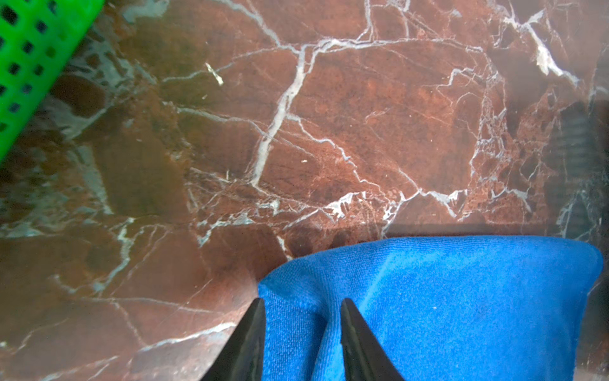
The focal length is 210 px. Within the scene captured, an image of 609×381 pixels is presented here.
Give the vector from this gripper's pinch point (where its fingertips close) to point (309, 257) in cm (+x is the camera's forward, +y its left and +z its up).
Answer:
(2.2, -0.4, 1.6)

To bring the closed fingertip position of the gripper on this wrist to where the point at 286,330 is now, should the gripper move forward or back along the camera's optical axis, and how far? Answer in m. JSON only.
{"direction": "forward", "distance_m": 0.026}

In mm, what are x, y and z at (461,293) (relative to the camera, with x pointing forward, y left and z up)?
(158, -117, -72)

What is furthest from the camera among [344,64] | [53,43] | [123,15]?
[344,64]

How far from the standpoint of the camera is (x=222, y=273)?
114 mm

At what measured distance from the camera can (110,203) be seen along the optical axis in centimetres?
10.0

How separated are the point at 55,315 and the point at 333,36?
0.194 meters

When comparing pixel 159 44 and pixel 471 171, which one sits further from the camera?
pixel 471 171

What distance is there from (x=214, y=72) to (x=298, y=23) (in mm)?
57

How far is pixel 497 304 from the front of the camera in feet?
0.555

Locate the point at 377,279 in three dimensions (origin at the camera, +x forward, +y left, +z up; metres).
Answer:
(0.127, -0.044, -0.050)

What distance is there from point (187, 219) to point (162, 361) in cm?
6.6

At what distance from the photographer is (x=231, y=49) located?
11.5cm

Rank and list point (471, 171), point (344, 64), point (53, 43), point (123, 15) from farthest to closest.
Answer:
point (471, 171), point (344, 64), point (123, 15), point (53, 43)

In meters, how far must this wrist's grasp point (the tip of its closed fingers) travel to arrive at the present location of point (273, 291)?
0.028

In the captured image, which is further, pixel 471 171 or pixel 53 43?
pixel 471 171

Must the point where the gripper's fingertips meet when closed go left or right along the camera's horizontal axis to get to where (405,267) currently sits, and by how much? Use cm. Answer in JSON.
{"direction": "right", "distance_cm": 6.8}

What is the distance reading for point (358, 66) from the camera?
0.451 feet

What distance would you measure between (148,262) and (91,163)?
4.9 cm

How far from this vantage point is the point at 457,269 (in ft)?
0.514

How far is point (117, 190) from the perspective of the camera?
100 millimetres

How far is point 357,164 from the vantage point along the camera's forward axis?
0.137m

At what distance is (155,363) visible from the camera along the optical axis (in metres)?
0.104

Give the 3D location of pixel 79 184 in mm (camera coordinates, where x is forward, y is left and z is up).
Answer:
(96, 101, 2)

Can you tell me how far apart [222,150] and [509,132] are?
22.8cm

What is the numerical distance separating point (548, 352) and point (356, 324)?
0.802ft

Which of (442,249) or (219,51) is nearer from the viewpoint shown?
(219,51)
